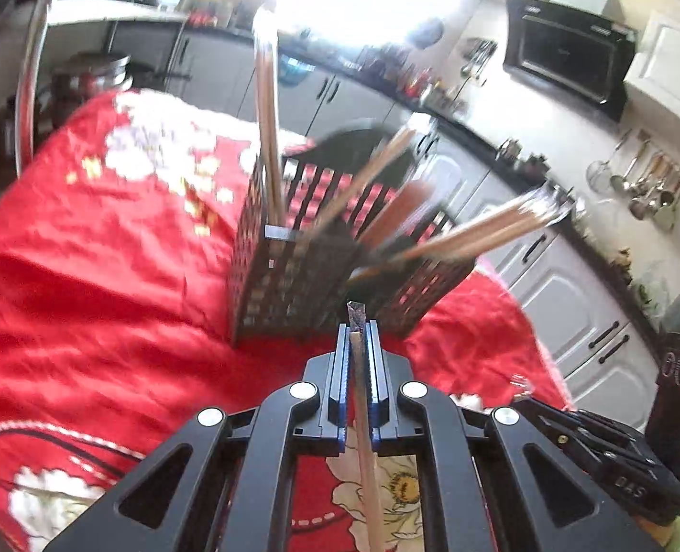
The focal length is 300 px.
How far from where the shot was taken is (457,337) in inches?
12.38

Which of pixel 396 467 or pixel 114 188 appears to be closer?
pixel 396 467

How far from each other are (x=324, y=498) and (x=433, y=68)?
255.4 centimetres

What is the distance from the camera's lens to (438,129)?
125.8 cm

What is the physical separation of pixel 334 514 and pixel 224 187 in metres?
0.349

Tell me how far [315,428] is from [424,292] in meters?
0.191

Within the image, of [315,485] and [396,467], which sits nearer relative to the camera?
[315,485]

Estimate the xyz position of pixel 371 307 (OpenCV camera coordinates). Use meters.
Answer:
(0.026, 0.025, 0.237)

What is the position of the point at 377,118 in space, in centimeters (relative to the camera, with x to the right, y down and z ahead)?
(21.7, -93.8, 156.8)

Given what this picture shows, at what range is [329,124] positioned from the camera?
1.516 metres

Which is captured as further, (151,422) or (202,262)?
(202,262)

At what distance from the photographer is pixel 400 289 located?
0.227 metres

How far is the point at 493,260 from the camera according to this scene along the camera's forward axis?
1008 millimetres

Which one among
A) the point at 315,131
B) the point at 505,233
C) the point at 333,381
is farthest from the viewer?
the point at 315,131

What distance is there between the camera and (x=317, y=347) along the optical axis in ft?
0.777

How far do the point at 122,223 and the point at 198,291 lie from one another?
112 mm

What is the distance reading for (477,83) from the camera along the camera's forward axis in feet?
5.224

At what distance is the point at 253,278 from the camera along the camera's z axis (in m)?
0.171

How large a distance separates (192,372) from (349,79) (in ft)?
5.321

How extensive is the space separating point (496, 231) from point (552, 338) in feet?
2.808

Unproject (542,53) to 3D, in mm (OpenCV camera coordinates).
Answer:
(1140, -1260, 1005)

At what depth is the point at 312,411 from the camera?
78 millimetres

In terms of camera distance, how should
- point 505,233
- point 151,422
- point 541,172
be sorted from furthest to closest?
1. point 541,172
2. point 505,233
3. point 151,422
